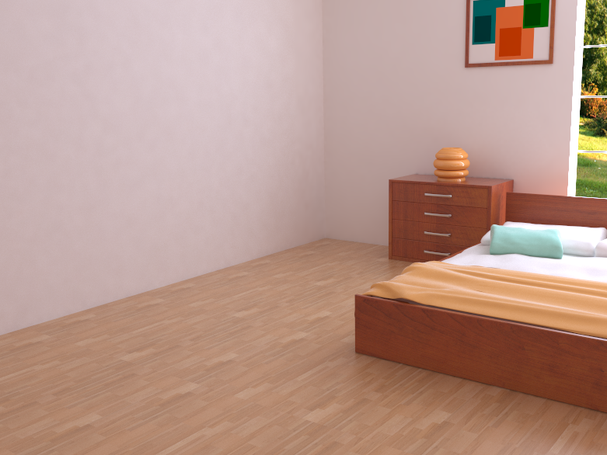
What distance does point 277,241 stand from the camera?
5628mm

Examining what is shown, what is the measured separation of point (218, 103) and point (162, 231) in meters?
1.02

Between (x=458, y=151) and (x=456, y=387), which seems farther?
(x=458, y=151)

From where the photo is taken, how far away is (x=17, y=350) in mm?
3528

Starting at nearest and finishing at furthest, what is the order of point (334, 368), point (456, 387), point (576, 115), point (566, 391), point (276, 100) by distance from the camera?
1. point (566, 391)
2. point (456, 387)
3. point (334, 368)
4. point (576, 115)
5. point (276, 100)

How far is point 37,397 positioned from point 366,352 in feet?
4.94

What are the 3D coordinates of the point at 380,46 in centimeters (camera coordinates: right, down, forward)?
(62, -145, 554)

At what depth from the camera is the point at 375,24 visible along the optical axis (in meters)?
5.53

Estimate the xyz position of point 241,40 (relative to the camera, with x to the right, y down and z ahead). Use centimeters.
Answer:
(-46, -137, 506)

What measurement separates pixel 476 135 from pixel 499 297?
232 cm

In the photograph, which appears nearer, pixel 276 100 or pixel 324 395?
pixel 324 395

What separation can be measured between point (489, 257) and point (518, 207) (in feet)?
3.28

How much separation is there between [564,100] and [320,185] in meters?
2.16

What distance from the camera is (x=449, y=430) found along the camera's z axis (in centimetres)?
260

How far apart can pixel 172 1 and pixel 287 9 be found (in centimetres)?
123

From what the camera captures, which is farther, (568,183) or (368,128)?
(368,128)

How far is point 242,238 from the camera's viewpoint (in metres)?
5.28

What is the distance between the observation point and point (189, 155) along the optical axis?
4758 mm

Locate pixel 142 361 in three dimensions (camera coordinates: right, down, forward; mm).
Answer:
(-781, 651, 3347)

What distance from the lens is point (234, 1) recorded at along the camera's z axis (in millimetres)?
4961

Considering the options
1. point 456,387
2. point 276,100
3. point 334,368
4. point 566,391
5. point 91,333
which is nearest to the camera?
point 566,391

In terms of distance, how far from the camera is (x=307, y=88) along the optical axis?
5.76 metres

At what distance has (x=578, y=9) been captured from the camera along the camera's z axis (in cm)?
463
